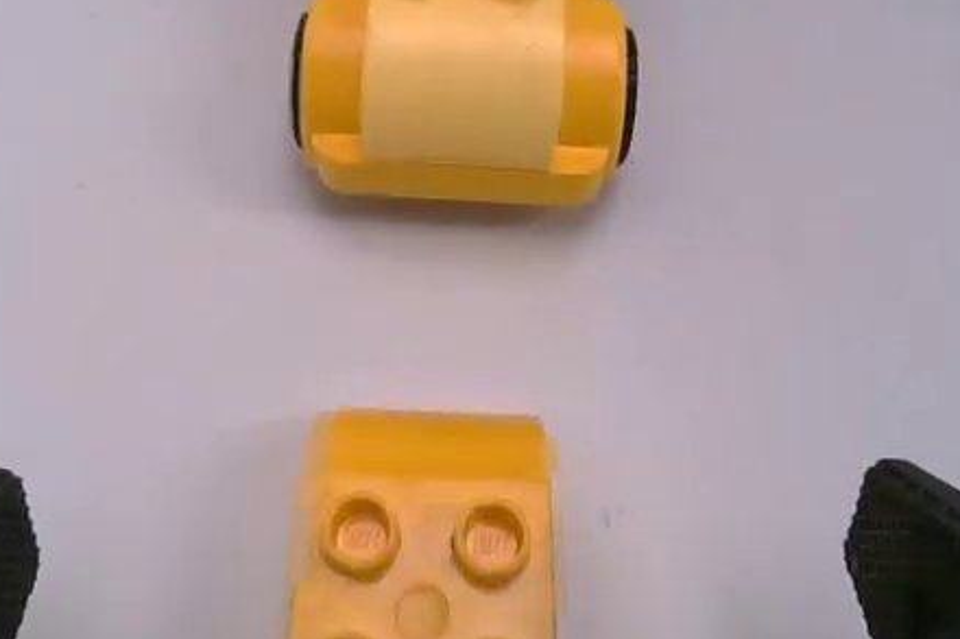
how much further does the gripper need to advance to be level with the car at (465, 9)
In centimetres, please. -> 6.7
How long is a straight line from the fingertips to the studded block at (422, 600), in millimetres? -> 12
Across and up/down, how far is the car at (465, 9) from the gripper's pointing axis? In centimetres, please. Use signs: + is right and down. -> [0.4, -4.0]
